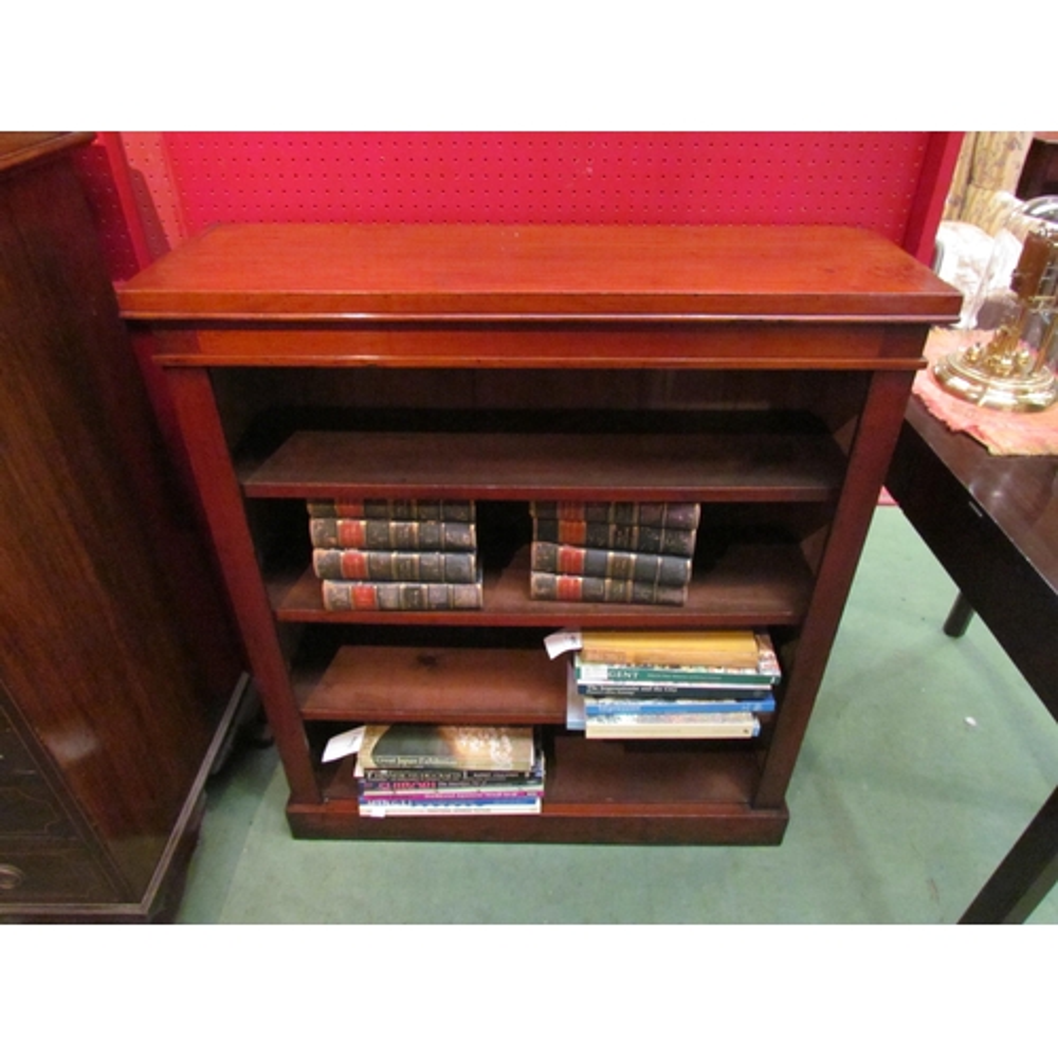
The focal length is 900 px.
> I'm trying to tell which is farther from the camera, the spot at x=134, y=295 or the wooden cabinet seen at x=525, y=428.
wooden cabinet seen at x=525, y=428
> Say which is nearer to the lens: the spot at x=496, y=805 or the spot at x=64, y=828.
spot at x=64, y=828
> does the book lying flat seen at x=669, y=648 sit further than 3 meters away from the lens
no
